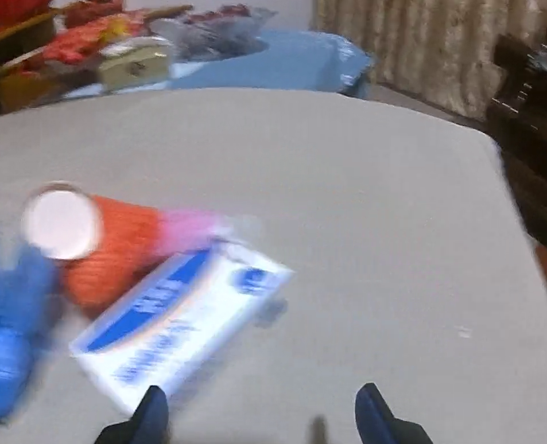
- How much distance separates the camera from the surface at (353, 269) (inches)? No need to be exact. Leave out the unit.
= 9
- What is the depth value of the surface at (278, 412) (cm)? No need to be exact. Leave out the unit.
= 15
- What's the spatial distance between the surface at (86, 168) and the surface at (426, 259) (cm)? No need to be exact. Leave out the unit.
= 33
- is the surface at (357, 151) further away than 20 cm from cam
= Yes
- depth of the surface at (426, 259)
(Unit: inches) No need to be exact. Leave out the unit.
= 9
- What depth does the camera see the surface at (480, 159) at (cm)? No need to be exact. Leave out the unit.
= 35
